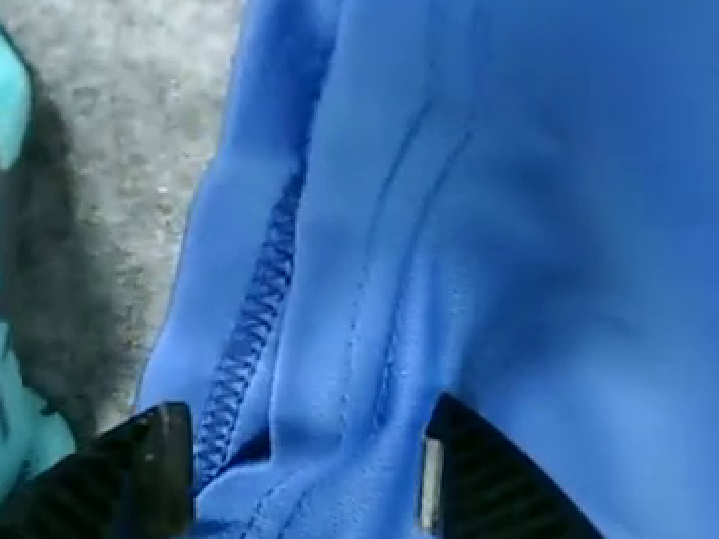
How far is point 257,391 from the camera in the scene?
0.133m

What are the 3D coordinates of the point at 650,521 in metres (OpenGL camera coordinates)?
(0.045, -0.040, -0.153)

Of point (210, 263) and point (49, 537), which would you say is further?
point (210, 263)

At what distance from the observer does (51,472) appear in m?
0.105

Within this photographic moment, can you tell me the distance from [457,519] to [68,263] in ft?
0.205

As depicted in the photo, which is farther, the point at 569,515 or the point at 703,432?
the point at 703,432

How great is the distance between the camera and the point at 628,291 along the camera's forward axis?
0.439 feet

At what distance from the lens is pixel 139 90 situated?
113 mm

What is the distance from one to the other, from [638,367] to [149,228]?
7.2 cm

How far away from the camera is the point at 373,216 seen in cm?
12.1

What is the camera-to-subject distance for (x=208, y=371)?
0.132 m

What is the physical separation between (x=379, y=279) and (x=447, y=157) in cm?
1.8

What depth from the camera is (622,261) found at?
0.431ft

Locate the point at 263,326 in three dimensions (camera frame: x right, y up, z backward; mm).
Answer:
(-13, -8, -129)

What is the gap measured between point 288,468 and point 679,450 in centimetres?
5.9

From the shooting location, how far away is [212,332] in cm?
12.9
